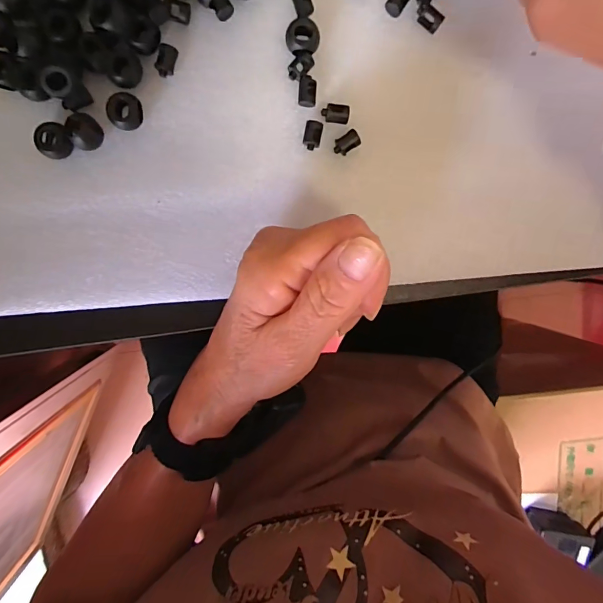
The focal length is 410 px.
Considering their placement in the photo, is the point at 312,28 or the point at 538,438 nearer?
the point at 312,28

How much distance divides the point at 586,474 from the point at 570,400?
0.381 ft

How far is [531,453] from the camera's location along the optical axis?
573 millimetres

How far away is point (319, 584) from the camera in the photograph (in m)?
0.222

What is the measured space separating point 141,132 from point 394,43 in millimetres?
145

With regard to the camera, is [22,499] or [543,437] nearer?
[543,437]

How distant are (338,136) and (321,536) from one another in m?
0.229

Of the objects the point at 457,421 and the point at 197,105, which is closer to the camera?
the point at 197,105

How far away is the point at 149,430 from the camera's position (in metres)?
0.228

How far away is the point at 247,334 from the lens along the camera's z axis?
6.91 inches

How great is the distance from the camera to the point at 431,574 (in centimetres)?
21.7

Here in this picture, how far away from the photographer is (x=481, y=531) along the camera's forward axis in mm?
242

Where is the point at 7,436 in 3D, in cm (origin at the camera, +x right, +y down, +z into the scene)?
(-38.1, 17.4, 53.4)

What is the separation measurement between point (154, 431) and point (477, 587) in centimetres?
18.5

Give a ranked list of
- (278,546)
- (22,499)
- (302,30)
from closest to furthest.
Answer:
(302,30) < (278,546) < (22,499)

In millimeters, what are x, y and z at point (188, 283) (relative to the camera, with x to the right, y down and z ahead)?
(-65, -10, 238)

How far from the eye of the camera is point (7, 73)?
0.205m

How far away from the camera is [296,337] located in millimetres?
167

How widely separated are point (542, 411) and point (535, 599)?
438 millimetres

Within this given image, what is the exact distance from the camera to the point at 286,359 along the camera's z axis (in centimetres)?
17.3

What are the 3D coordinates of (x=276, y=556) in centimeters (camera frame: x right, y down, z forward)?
(-1.4, 14.6, 23.7)

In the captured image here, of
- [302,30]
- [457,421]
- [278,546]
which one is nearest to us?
[302,30]

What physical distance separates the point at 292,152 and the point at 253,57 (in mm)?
52
